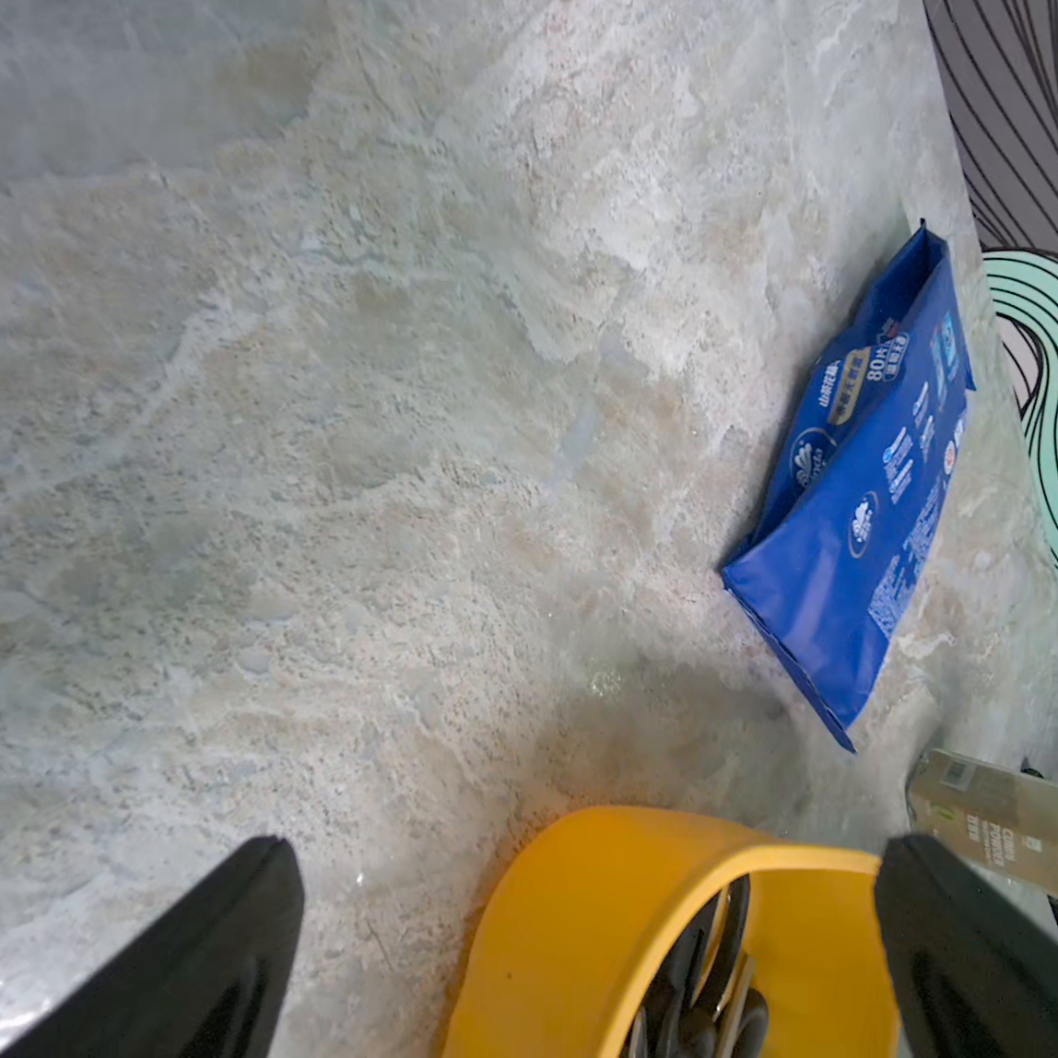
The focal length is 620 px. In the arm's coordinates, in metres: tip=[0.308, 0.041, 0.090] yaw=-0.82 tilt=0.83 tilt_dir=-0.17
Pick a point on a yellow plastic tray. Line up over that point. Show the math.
Yellow plastic tray: pixel (592, 906)
Going straight down, the gripper lands at: (373, 726)
Offset right in the image ≈ 0.037 m
Offset up in the image ≈ -0.040 m
Image right, in the arm's axes = (cos(yaw), sin(yaw)) = (cos(-0.82), sin(-0.82)) = (0.682, -0.731)
Image up, in the arm's axes = (-sin(yaw), cos(yaw)) = (0.731, 0.682)
Move = offset right * image right + offset up * image up = 0.037 * (0.682, -0.731) + (-0.040) * (0.731, 0.682) = (-0.004, -0.054) m
Goal = tip + move = (0.308, 0.041) + (-0.004, -0.054) = (0.304, -0.013) m
Length of the move = sqrt((-0.004)^2 + (-0.054)^2) = 0.054 m
Lined up before the move (within 0.02 m)? 0.054 >= 0.02, so no
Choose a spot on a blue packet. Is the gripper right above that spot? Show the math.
Blue packet: pixel (825, 568)
Going straight down, the gripper lands at: (373, 726)
Offset right in the image ≈ 0.179 m
Offset up in the image ≈ 0.028 m
Image right, in the arm's axes = (cos(yaw), sin(yaw)) = (cos(-0.82), sin(-0.82)) = (0.682, -0.731)
Image up, in the arm's axes = (-sin(yaw), cos(yaw)) = (0.731, 0.682)
Move = offset right * image right + offset up * image up = 0.179 * (0.682, -0.731) + 0.028 * (0.731, 0.682) = (0.143, -0.112) m
Goal = tip + move = (0.308, 0.041) + (0.143, -0.112) = (0.451, -0.071) m
Length of the move = sqrt(0.143^2 + (-0.112)^2) = 0.182 m
Lined up (within 0.02 m)? 0.182 >= 0.02, so no
